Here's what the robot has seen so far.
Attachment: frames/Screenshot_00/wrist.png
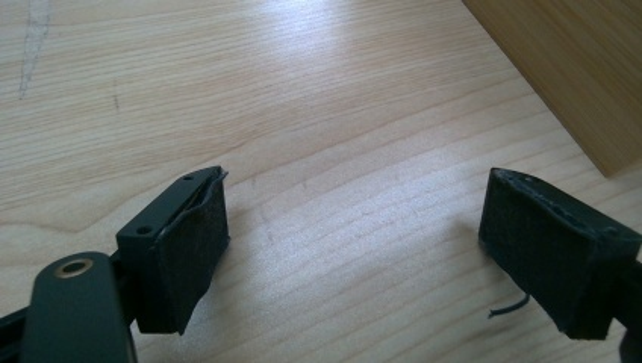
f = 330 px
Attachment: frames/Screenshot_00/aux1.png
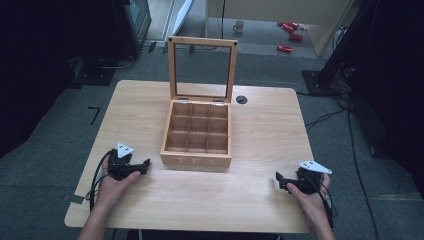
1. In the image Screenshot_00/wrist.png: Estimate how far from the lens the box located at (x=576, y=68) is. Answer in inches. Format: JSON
{"answer_in": 4.3}
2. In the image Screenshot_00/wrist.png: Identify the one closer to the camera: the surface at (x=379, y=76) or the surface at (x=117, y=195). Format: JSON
{"answer": "surface at (x=117, y=195)"}
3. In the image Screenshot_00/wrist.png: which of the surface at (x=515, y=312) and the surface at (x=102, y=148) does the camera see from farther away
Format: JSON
{"answer": "surface at (x=102, y=148)"}
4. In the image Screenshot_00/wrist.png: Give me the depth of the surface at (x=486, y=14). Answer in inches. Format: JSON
{"answer_in": 5.5}
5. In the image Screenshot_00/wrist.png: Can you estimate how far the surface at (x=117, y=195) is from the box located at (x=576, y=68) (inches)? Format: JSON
{"answer_in": 6.3}
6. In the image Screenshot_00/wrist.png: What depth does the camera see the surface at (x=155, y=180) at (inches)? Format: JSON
{"answer_in": 4.4}
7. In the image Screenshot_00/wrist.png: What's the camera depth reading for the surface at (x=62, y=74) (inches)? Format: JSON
{"answer_in": 5.2}
